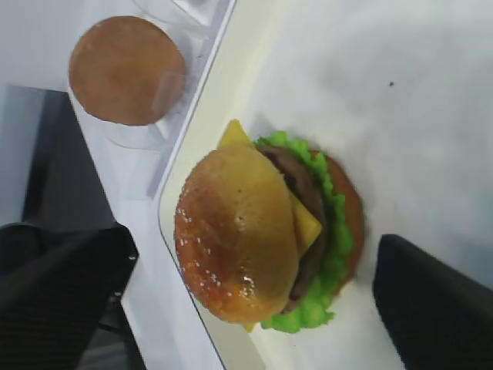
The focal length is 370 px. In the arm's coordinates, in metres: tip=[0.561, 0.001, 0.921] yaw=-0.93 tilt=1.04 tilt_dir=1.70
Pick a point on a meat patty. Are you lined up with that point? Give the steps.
Meat patty: pixel (298, 179)
Spot straight below the gripper: (420, 234)
Gap right in the picture ≈ -0.036 m
Gap up in the picture ≈ 0.025 m
Picture right, in the arm's axes = (cos(yaw), sin(yaw)) = (cos(-0.93), sin(-0.93)) = (0.598, -0.802)
Picture up, in the arm's axes = (-sin(yaw), cos(yaw)) = (0.802, 0.598)
Move = gap right · picture right + gap up · picture up = -0.036 · (0.598, -0.802) + 0.025 · (0.802, 0.598) = (-0.001, 0.044) m
Goal = tip + move = (0.561, 0.001) + (-0.001, 0.044) = (0.560, 0.045) m
Distance to move = √((-0.001)² + 0.044²) = 0.044 m
Lined up (within 0.02 m)? 0.044 ≥ 0.02, so no
